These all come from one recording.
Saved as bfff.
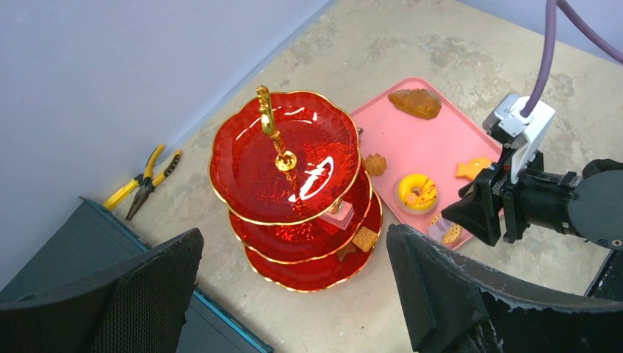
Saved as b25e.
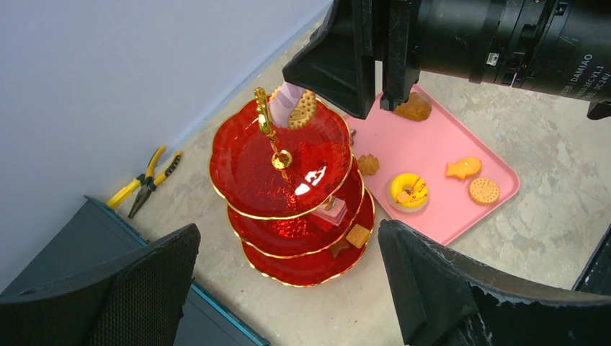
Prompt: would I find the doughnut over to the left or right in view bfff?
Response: Right

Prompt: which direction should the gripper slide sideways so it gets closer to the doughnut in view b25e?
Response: Right

